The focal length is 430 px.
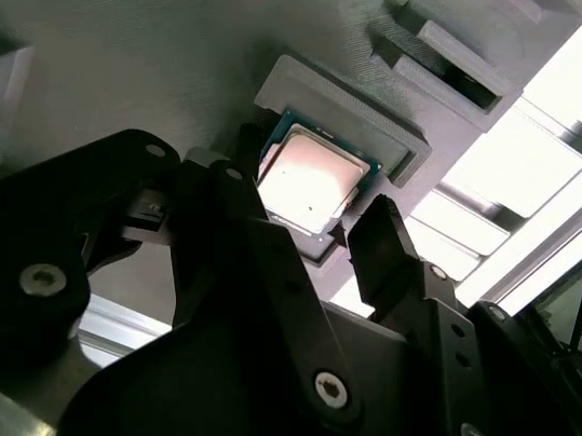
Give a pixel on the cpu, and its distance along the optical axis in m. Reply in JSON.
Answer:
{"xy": [310, 179], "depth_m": 0.143}

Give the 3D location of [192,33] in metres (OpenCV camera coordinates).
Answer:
(-0.030, -0.057, 0.129)

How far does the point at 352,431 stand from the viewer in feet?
0.201

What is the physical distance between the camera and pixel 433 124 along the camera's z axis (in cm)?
14.4

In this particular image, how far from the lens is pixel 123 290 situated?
0.618ft

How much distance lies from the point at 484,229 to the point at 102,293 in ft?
0.551

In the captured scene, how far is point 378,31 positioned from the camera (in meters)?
0.129

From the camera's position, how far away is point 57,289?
65mm

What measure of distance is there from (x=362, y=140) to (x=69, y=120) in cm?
10.0

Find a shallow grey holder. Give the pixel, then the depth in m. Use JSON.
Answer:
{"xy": [396, 131], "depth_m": 0.136}

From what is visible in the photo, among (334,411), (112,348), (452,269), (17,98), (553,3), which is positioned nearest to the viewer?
(334,411)

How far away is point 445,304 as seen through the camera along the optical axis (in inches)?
4.29

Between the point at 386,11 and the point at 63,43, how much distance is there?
0.100 metres

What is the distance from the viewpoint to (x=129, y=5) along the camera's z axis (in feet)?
0.409

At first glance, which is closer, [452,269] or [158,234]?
[158,234]

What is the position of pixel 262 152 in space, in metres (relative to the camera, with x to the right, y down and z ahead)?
(-0.009, -0.021, 0.140)

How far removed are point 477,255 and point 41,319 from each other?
0.569ft

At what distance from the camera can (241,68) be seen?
0.444ft

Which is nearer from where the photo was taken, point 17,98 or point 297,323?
point 297,323
